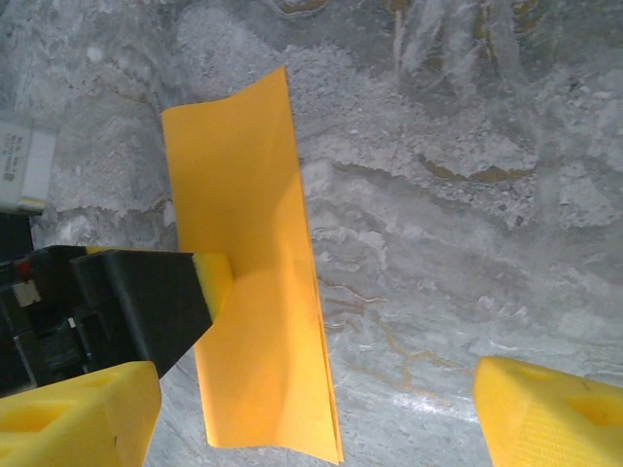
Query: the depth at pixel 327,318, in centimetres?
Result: Approx. 18.3 cm.
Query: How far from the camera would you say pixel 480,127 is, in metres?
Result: Approx. 0.130 m.
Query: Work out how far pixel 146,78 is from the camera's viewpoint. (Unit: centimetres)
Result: Approx. 27.4 cm.
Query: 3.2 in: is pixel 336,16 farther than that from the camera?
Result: Yes.
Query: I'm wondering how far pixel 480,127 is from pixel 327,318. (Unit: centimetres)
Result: Approx. 10.6 cm.
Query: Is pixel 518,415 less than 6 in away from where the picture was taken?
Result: Yes.
